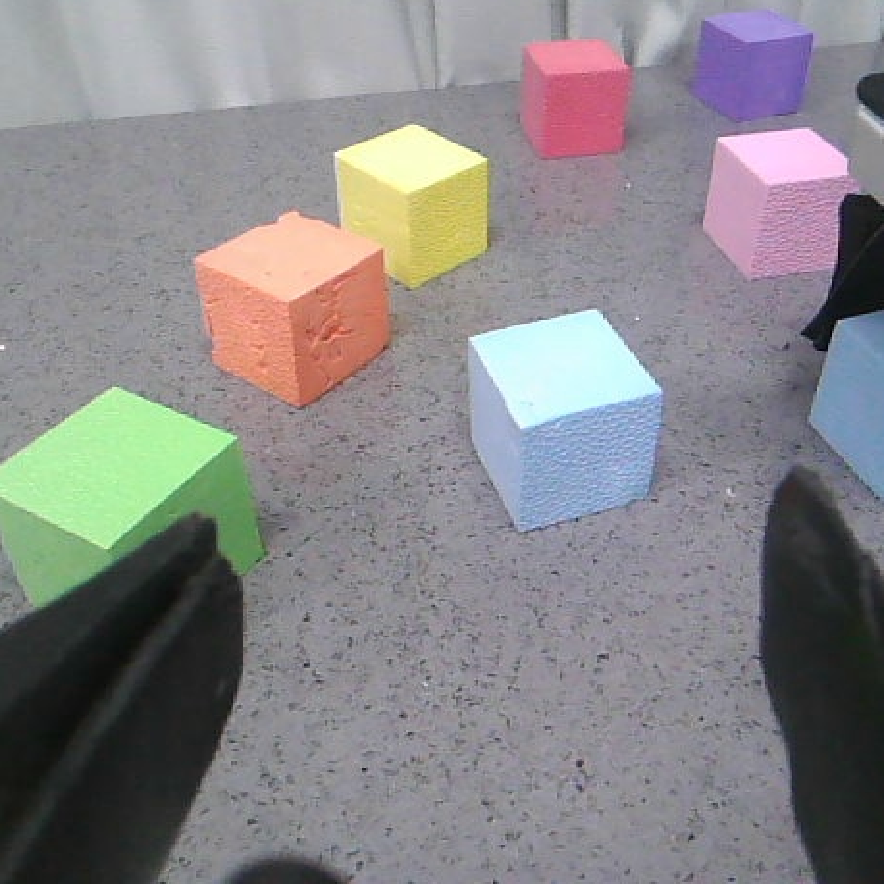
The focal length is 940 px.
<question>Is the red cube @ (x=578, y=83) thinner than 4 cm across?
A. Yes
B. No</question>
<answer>B.</answer>
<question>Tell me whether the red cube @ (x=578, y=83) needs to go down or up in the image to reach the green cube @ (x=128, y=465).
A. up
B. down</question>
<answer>B.</answer>
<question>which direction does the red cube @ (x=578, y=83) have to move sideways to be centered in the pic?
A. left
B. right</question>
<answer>A.</answer>
